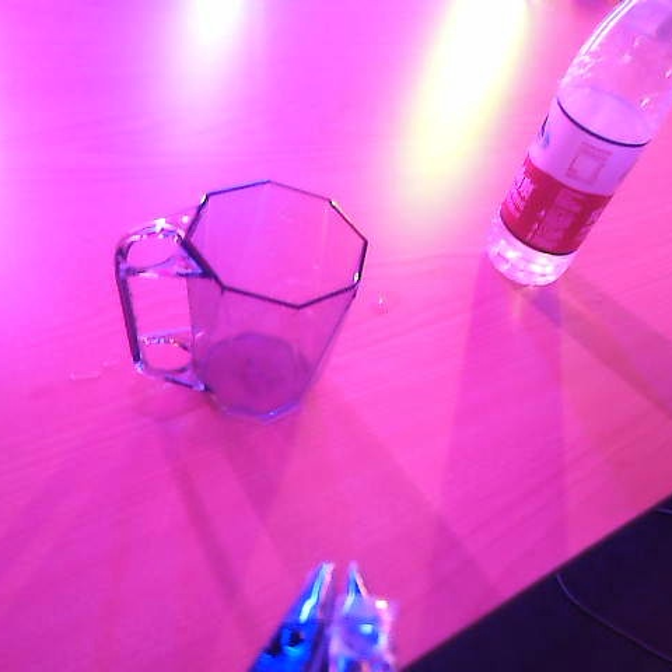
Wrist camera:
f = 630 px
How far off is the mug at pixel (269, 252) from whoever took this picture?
32.9 cm
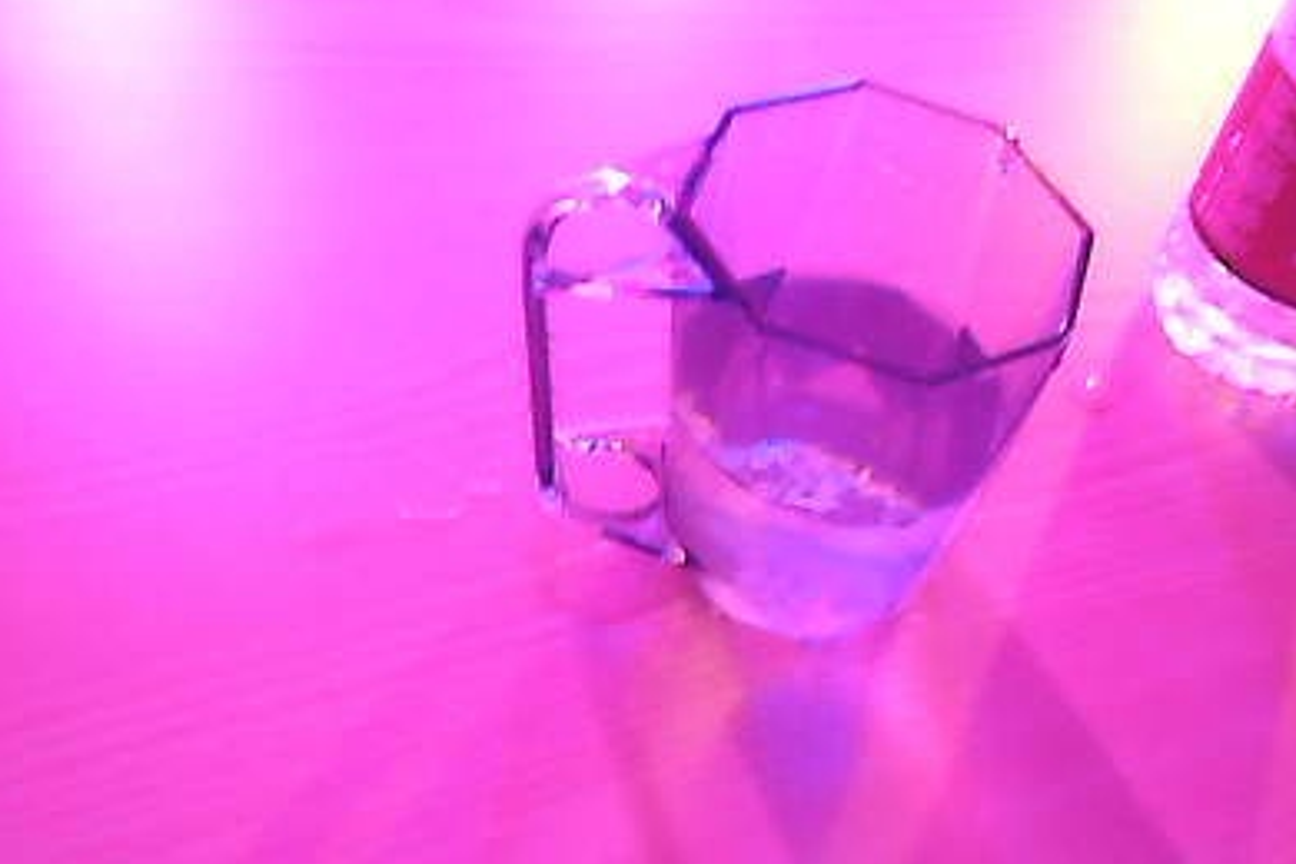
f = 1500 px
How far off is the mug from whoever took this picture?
33.7 cm
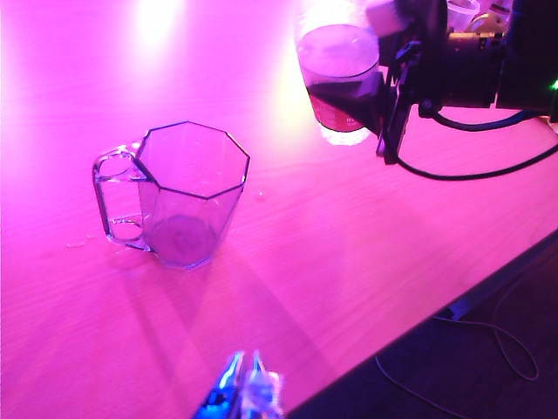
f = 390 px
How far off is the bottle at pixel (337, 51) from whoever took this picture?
33.8 cm
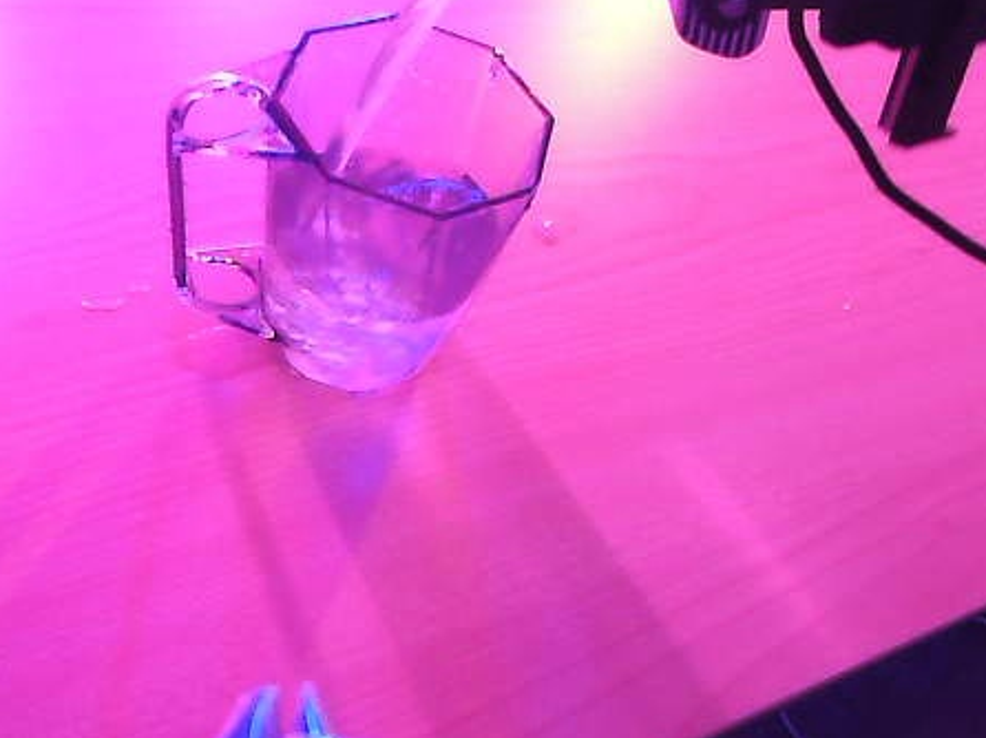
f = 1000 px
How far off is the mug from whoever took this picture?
27.0 cm
